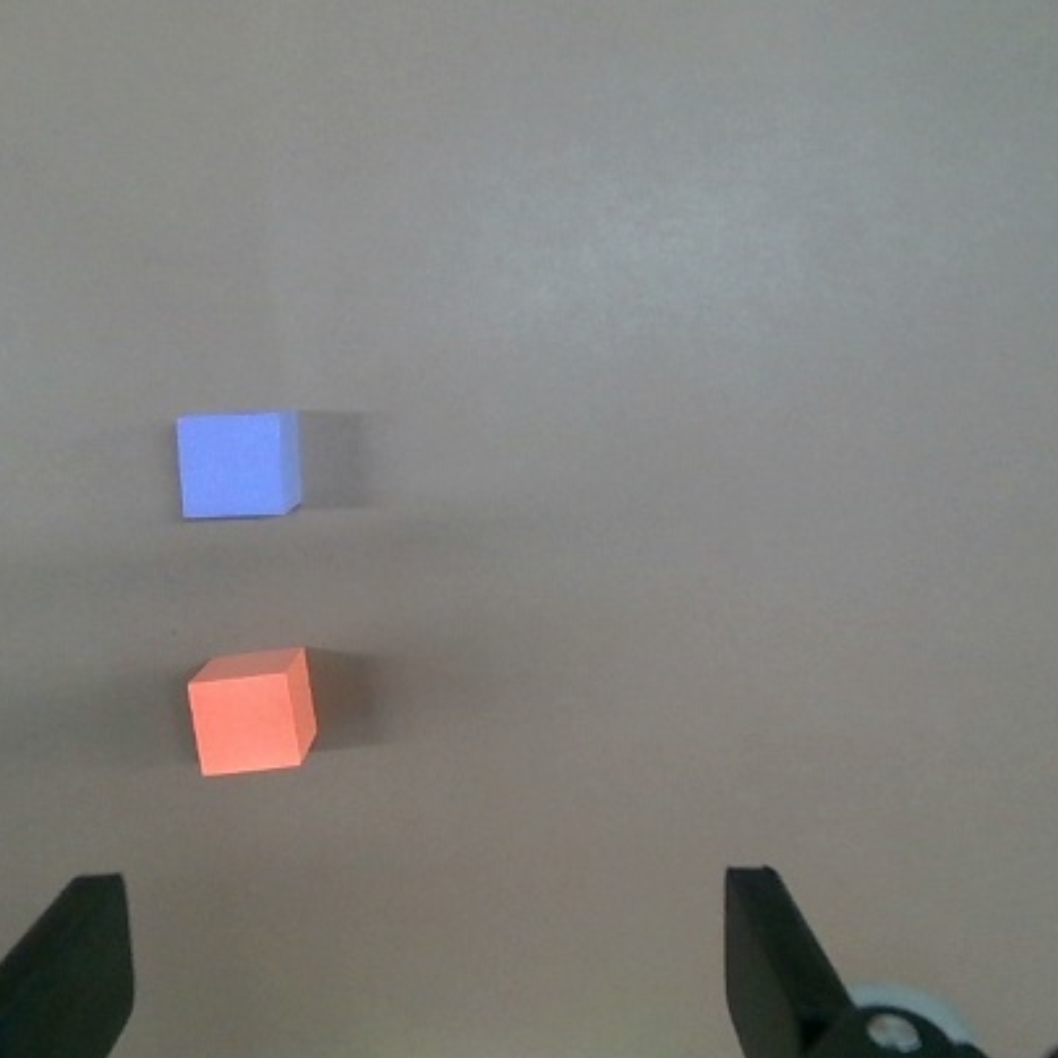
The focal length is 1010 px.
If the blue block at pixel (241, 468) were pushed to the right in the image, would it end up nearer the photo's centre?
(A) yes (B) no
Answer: A
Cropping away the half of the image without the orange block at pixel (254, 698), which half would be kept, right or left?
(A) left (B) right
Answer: A
